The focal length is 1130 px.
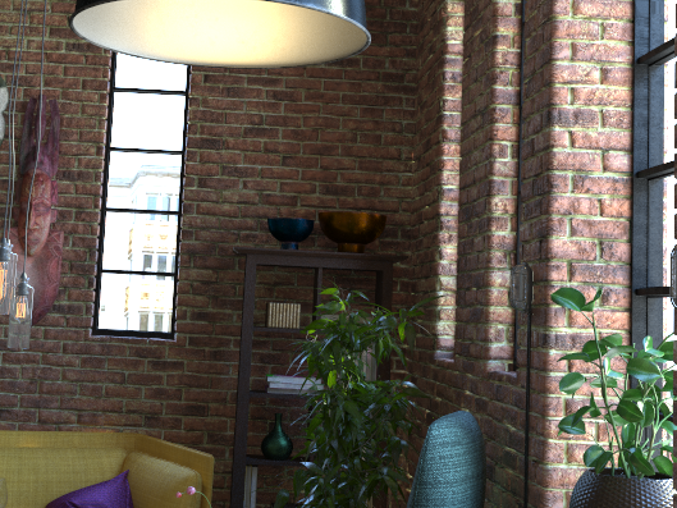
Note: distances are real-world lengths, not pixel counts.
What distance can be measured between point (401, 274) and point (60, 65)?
200 centimetres

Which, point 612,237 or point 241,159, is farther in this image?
point 241,159

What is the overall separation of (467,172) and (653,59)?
1211 mm

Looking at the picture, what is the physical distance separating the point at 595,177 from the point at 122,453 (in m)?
2.90

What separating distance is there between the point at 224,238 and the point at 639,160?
263cm

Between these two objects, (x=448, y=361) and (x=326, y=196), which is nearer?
(x=448, y=361)

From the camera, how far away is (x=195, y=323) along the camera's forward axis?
5558 millimetres

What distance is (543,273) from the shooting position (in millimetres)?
3400

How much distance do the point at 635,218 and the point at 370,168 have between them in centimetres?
242

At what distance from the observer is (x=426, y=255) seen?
524 cm

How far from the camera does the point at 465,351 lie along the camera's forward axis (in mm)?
4373

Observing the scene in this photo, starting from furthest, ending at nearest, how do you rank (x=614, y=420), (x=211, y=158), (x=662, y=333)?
(x=211, y=158) > (x=662, y=333) > (x=614, y=420)

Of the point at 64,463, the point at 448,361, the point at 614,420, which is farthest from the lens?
the point at 64,463

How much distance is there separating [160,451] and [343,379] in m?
1.29

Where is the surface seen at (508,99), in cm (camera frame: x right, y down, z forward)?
(61, -56, 412)

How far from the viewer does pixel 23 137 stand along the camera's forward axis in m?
5.43

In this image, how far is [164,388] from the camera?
5.52m

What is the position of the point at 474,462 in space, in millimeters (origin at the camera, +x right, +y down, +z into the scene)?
(405, 623, 3502)

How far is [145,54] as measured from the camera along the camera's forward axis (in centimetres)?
214

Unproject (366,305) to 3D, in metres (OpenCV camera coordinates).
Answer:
(0.14, 0.25, 5.66)

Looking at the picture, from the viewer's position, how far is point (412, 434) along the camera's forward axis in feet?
17.8

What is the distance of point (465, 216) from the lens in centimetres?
447
